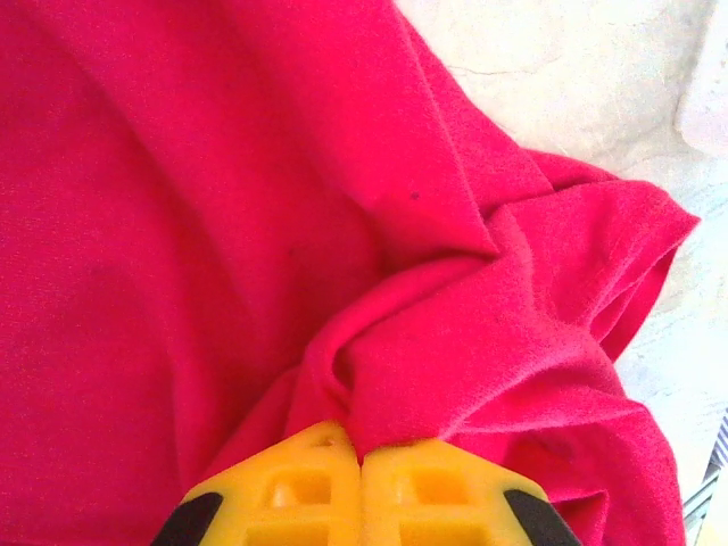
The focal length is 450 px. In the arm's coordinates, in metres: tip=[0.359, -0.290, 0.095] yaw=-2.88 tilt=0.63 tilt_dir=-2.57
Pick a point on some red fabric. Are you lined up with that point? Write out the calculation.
Red fabric: at (271, 232)
Going straight down, the gripper lands at: (251, 345)
Error right in the image ≈ 0.007 m
Error up in the image ≈ 0.035 m
Image right, in the arm's axes = (cos(yaw), sin(yaw)) = (cos(-2.88), sin(-2.88)) = (-0.966, -0.259)
Image up, in the arm's axes = (-sin(yaw), cos(yaw)) = (0.259, -0.966)
Move = error right × image right + error up × image up = 0.007 × (-0.966, -0.259) + 0.035 × (0.259, -0.966) = (0.002, -0.036) m
Goal = tip + move = (0.359, -0.290) + (0.002, -0.036) = (0.361, -0.326) m
Distance to move = √(0.002² + (-0.036)²) = 0.036 m
Lined up (within 0.02 m)? 0.036 ≥ 0.02, so no
